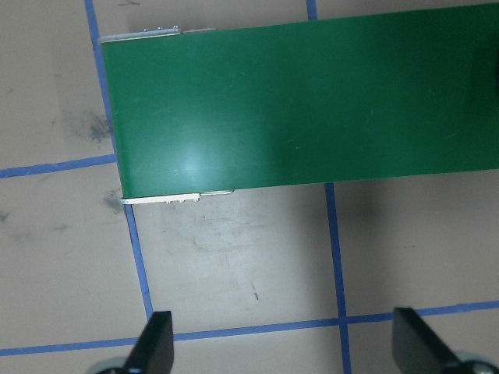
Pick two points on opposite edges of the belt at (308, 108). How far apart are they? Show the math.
True size ≈ 15.0 cm
Edges: (300, 23), (315, 182)
Size in the image = √((315 - 300)² + (182 - 23)²) = 160 px
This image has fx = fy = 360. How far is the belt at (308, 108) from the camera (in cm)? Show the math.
Distance from the camera = focal length · true size / size in the image = 360 · 15.0 / 160 = 33.8 cm
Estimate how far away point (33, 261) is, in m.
0.456
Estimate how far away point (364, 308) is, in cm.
44.6
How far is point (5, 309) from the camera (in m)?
0.469
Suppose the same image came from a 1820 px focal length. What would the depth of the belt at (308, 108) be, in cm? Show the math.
Distance from the camera = focal length · true size / size in the image = 1820 · 15.0 / 160 = 170.6 cm
